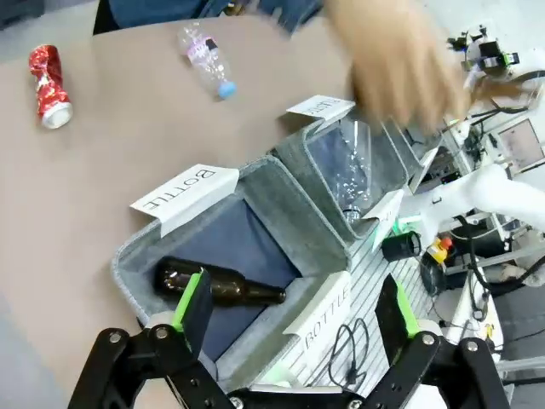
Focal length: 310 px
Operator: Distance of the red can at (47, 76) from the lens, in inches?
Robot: 12.9 in
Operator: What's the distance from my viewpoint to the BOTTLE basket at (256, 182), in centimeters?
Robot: 51.2 cm
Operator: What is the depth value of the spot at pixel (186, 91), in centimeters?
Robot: 51.6 cm
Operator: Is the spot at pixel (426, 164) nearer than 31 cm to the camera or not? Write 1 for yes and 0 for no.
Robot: 0
